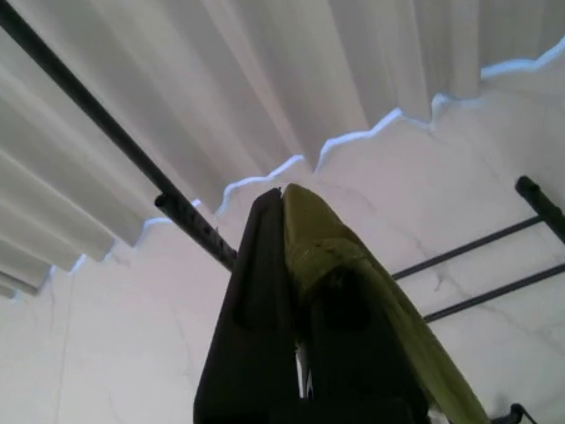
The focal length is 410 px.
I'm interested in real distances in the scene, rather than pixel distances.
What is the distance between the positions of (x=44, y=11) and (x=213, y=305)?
0.963 m

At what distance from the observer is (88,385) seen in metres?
1.367

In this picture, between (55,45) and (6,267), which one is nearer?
(55,45)

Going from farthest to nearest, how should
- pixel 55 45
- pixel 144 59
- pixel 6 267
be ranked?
pixel 6 267 → pixel 144 59 → pixel 55 45

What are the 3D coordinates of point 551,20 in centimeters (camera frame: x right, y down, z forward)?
(81.1, -57.9, 129.0)

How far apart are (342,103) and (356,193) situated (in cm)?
30.8

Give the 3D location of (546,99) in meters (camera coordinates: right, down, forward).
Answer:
(0.818, -0.349, 1.323)

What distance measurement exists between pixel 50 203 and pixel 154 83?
2.021 ft

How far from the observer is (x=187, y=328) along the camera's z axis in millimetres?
1347

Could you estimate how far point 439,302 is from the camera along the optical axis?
3.654 ft

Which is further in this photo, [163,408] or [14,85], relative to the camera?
[163,408]

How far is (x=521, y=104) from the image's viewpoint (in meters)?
1.347

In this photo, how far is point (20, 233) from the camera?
4.769 feet

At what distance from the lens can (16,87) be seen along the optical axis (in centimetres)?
103.9

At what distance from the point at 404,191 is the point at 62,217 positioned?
1216 mm

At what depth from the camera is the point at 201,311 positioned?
1.361 meters

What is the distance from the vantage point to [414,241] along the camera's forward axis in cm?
122.8

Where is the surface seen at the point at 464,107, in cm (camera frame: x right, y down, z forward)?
(61.0, -35.4, 141.9)

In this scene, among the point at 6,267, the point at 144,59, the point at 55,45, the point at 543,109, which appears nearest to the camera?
the point at 55,45

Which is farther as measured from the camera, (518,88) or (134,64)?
(518,88)

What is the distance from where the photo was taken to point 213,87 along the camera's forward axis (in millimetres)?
1215

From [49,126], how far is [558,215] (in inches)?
56.89

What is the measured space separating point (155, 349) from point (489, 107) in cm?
137.3
